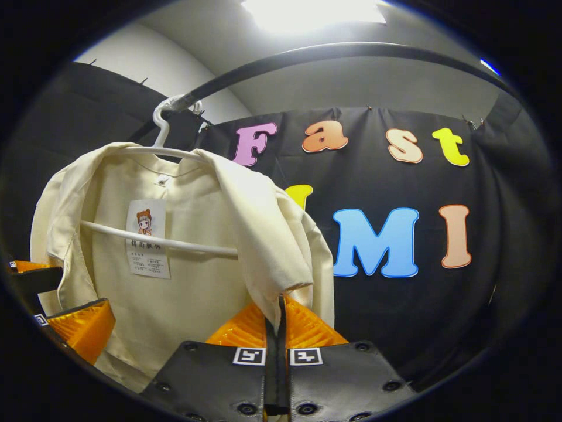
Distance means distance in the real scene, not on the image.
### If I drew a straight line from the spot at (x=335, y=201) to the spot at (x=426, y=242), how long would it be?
Somewhere around 42.9 cm.

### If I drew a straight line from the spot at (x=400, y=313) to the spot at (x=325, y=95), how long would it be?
Somewhere around 257.7 cm.

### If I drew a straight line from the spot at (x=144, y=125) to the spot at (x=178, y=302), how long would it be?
Somewhere around 28.2 cm.

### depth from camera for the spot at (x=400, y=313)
Depth: 51.8 cm.

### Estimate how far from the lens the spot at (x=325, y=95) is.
The depth is 195.1 cm.

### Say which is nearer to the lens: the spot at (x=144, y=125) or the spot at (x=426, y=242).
I'd say the spot at (x=144, y=125).

